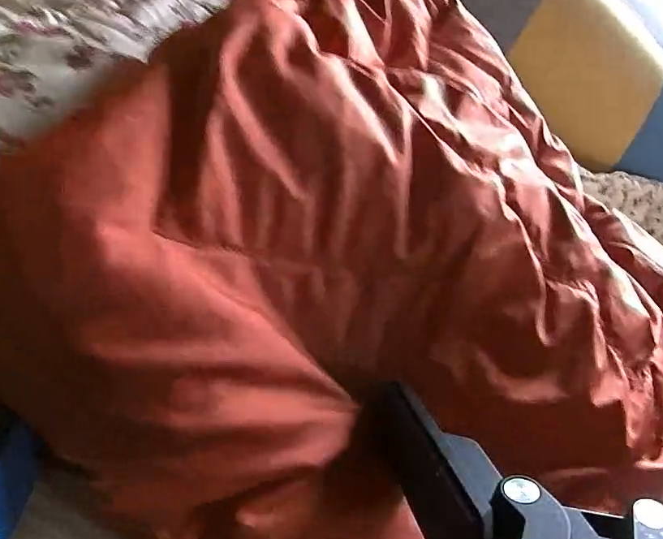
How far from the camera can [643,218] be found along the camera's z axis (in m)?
1.126

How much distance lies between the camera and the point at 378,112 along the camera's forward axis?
0.399 feet

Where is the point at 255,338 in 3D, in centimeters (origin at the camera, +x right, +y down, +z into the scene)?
(-1.4, 1.3, 9.2)

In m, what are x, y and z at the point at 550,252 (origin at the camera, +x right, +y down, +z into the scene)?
(0.069, -0.005, 0.147)

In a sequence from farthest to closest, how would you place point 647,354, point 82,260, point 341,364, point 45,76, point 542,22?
point 542,22 → point 45,76 → point 647,354 → point 341,364 → point 82,260

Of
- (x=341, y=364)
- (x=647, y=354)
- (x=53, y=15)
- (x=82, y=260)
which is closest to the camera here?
(x=82, y=260)

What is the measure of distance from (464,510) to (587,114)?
1208mm

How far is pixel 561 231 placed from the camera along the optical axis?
0.495 feet

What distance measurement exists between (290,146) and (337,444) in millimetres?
65

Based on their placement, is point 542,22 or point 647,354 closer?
point 647,354

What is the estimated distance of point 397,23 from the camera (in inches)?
7.45

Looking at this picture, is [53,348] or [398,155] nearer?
[53,348]

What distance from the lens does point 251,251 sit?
0.103m

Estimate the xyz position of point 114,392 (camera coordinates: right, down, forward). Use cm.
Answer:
(-3.8, 2.3, 8.3)

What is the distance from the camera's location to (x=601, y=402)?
4.65 inches

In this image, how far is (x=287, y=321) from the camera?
0.107m

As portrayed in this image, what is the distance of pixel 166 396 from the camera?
8.3 cm

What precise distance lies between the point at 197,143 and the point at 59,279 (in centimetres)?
4.0

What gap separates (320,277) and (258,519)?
5.3 cm

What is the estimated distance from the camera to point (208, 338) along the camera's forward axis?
87 millimetres

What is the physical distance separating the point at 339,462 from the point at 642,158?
1.321 meters

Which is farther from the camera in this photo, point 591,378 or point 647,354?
point 647,354
